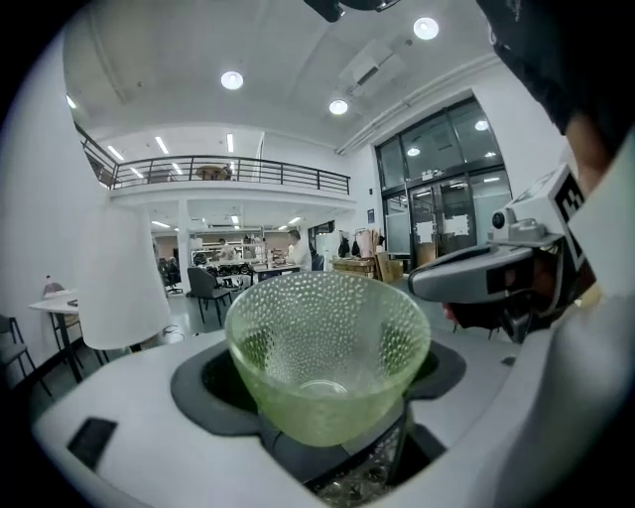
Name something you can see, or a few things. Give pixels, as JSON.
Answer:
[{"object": "green cup", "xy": [327, 346]}]

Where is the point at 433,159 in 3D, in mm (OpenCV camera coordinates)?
(2943, -2467, 2972)

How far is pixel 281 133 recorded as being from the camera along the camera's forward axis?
3.926m

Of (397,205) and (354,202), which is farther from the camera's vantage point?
(354,202)

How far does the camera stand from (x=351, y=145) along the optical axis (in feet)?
15.161

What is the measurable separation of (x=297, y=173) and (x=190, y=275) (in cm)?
412.3

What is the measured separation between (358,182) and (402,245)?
8.795ft

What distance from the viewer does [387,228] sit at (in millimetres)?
4519

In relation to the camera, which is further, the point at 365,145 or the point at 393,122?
the point at 365,145

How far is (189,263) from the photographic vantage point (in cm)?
287.6

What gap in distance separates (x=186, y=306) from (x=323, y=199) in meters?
4.536

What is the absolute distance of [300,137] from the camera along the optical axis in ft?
13.853

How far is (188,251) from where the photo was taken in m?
2.874

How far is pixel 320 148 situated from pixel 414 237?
4.419m

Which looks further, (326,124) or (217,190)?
(326,124)

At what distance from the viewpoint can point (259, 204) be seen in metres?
4.075

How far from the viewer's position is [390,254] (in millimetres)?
4510

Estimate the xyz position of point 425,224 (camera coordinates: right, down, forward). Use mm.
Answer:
(2722, -753, 3393)
